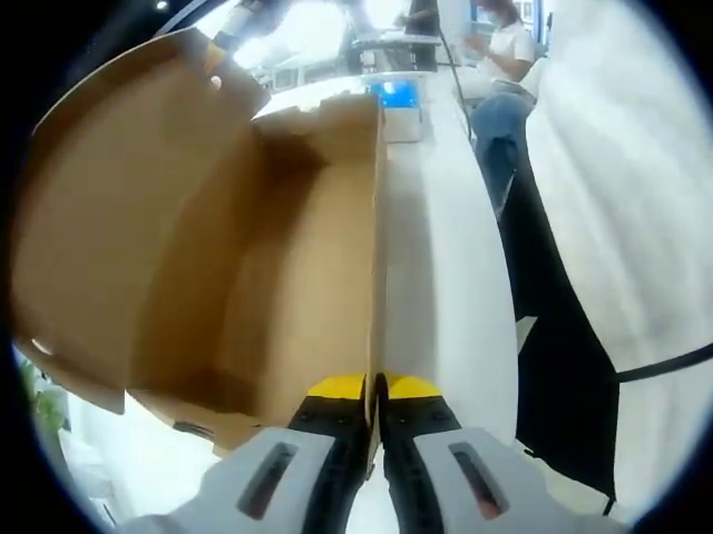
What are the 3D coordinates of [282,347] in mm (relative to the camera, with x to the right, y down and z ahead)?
(-66, 58, 163)

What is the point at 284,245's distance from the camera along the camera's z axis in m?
0.21

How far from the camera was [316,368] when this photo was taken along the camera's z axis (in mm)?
153

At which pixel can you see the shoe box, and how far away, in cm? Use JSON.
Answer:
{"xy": [279, 278], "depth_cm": 19.2}

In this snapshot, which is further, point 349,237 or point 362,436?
point 349,237

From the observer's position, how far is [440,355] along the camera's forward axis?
153 millimetres

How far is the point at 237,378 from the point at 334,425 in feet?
0.43

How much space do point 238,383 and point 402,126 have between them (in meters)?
0.33

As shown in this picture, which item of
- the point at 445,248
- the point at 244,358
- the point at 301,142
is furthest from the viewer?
the point at 301,142

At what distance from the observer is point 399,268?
19.2cm

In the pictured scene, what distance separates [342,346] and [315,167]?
204mm

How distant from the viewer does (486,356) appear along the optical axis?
0.15 m

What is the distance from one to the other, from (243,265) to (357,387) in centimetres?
17.8

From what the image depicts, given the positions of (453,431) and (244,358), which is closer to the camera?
(453,431)

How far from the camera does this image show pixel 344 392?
8.4 centimetres

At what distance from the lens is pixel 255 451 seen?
0.04 meters

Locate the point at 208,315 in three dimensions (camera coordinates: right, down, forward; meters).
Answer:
(-0.132, 0.037, 0.160)

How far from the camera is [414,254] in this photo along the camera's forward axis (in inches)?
7.72
